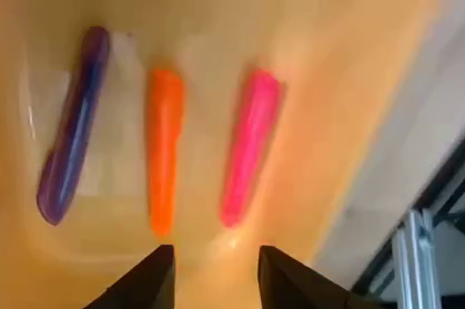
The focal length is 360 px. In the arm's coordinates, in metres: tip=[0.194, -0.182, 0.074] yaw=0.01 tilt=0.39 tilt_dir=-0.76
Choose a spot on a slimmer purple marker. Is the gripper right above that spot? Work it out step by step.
Slimmer purple marker: at (66, 160)
Going straight down, the gripper lands at: (168, 158)
Gap right in the image ≈ -0.045 m
Gap up in the image ≈ 0.004 m
Image right, in the arm's axes = (cos(yaw), sin(yaw)) = (cos(0.01), sin(0.01)) = (1.000, 0.010)
Image up, in the arm's axes = (-sin(yaw), cos(yaw)) = (-0.010, 1.000)
Move = gap right × image right + gap up × image up = -0.045 × (1.000, 0.010) + 0.004 × (-0.010, 1.000) = (-0.045, 0.004) m
New position = tip + move = (0.194, -0.182) + (-0.045, 0.004) = (0.149, -0.178) m
Length of the move = √((-0.045)² + 0.004²) = 0.045 m
Lined up (within 0.02 m)? 0.045 ≥ 0.02, so no
